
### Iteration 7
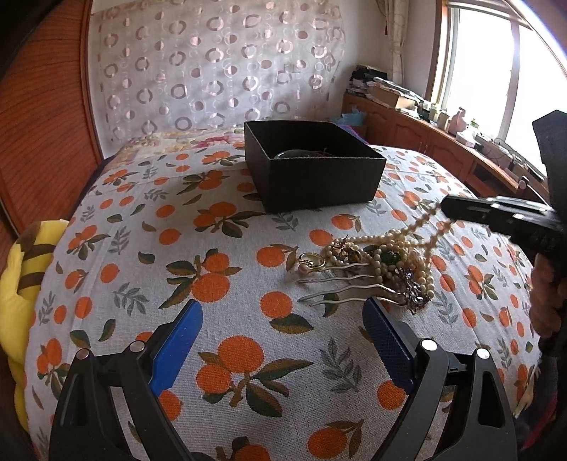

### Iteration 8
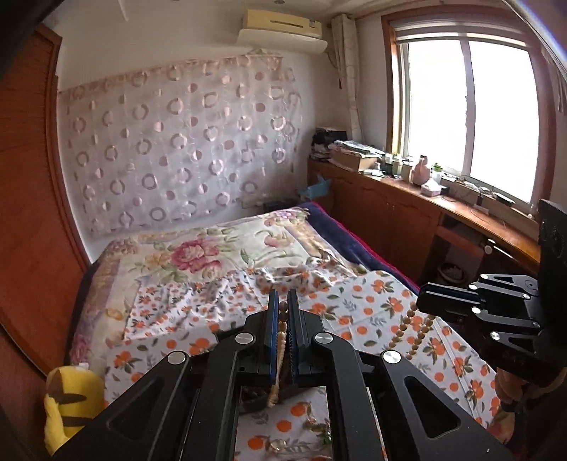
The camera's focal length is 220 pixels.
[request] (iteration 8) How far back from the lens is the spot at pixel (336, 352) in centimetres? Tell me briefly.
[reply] 7.1 cm from the camera.

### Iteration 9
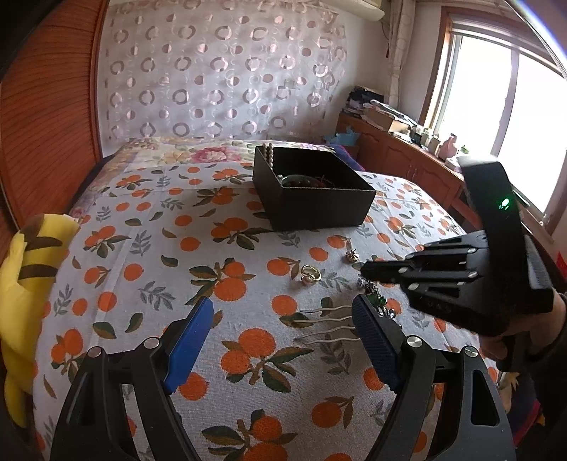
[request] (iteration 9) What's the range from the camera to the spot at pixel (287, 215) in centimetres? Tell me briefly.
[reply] Roughly 23.4 cm.
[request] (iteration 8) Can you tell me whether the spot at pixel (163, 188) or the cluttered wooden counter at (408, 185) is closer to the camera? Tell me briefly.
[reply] The cluttered wooden counter at (408, 185), it seems.
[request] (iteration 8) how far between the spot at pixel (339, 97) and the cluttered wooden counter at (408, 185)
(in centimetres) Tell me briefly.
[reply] roughly 124.2 cm
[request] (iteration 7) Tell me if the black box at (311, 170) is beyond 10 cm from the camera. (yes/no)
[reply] yes
